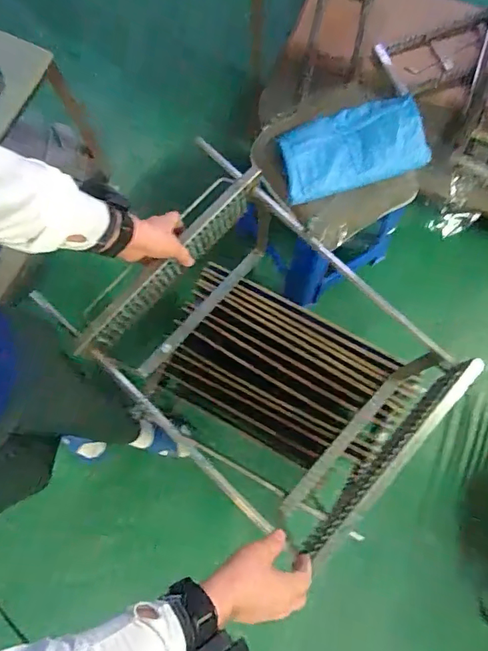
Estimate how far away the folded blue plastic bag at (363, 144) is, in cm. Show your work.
Endpoints: (281, 171), (424, 128)
Actual size ≈ 31.9 cm
Size in pixels = √((424 − 281)² + (171 − 128)²) = 149 px
Focal length ≈ 460 px
Distance from the camera = focal length × actual size ÷ size in pixels = 460 × 31.9 ÷ 149 = 98.5 cm
